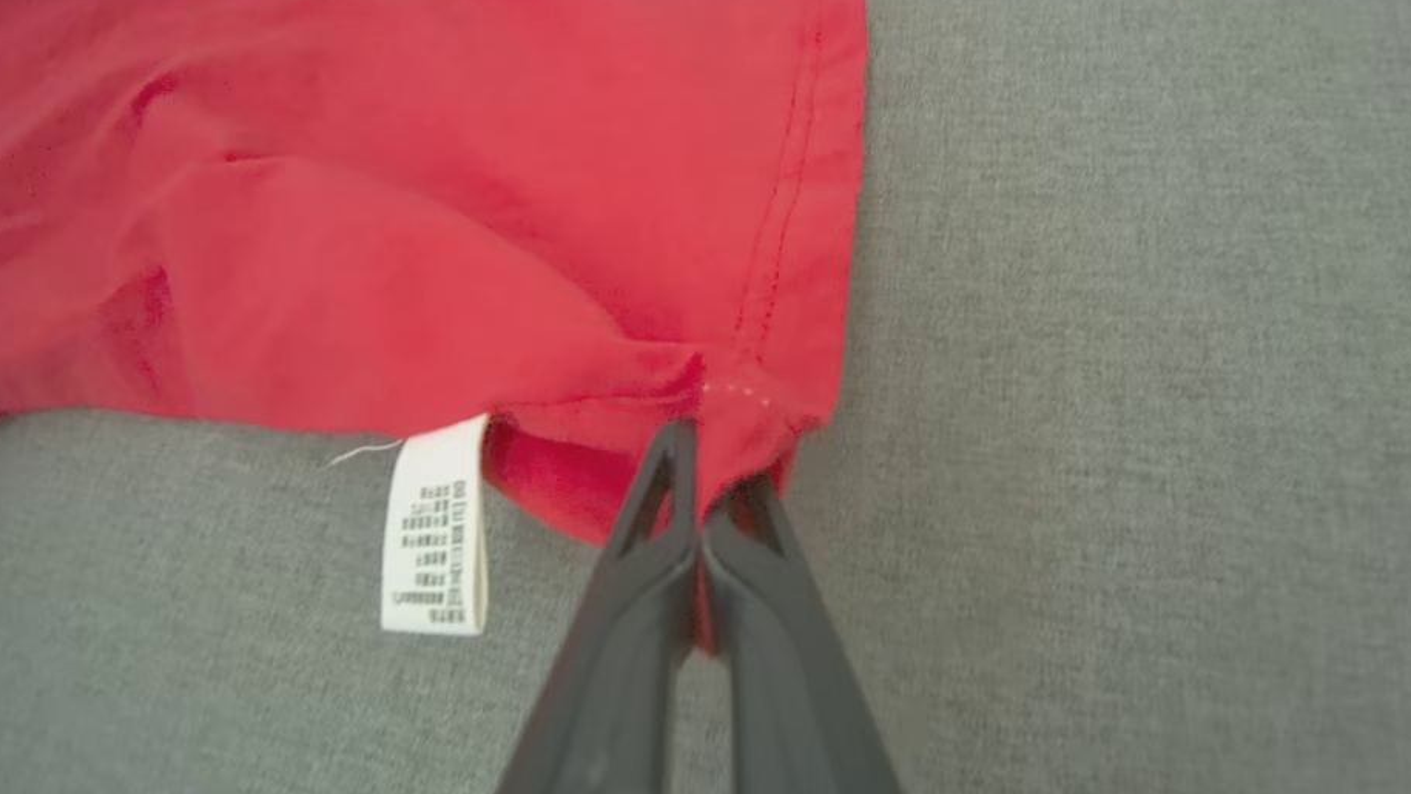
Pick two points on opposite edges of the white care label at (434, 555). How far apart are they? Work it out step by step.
Physical size ~ 3.2 cm
Edge pixels: (434, 432), (434, 635)
Size in the image = 635 - 432 = 203 px
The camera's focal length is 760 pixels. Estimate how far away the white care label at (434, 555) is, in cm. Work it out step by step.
Distance from the camera = focal length * physical size / size in the image = 760 * 3.2 / 203 = 12.0 cm
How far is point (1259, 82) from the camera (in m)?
0.18
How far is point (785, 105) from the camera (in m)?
0.19
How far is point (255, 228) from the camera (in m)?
0.18
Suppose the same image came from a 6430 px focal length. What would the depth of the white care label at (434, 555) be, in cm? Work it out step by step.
Distance from the camera = focal length * physical size / size in the image = 6430 * 3.2 / 203 = 101.4 cm
